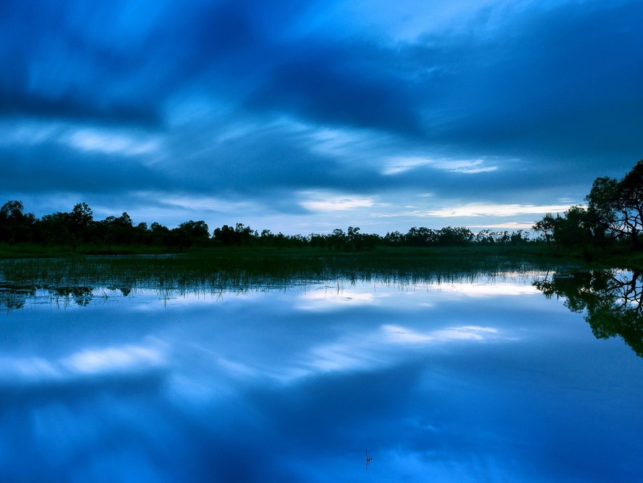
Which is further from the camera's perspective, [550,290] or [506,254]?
[506,254]

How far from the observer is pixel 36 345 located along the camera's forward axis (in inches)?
385

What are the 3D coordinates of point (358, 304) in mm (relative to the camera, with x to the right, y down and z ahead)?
(1335, 2170, 15299)

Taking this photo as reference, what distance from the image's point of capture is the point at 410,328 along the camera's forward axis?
37.1ft

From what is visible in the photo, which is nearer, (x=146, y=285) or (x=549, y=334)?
(x=549, y=334)

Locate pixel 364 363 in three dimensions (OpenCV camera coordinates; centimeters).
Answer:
(83, 229, 833)

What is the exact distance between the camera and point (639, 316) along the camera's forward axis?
12670mm

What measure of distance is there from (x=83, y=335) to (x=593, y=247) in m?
53.4

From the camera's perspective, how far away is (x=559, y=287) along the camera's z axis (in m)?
20.5

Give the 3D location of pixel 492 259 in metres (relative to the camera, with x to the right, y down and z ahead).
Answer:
(17.90, 1.90, 45.10)

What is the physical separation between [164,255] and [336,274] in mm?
31665

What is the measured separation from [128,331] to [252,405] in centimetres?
592

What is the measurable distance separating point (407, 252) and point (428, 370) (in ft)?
180

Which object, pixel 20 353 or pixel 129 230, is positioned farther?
pixel 129 230

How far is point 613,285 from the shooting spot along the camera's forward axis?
20969 mm

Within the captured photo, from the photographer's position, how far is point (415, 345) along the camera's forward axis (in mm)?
9571

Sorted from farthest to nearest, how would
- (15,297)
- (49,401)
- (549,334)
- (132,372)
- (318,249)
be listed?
(318,249) → (15,297) → (549,334) → (132,372) → (49,401)

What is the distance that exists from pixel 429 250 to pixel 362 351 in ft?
197

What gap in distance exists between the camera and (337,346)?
959 cm

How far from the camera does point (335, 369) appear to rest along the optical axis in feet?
26.3

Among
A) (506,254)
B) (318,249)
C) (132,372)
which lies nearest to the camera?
(132,372)

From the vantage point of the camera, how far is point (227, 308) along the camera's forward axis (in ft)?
47.1

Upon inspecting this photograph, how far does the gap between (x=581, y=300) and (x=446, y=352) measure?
9.99 m
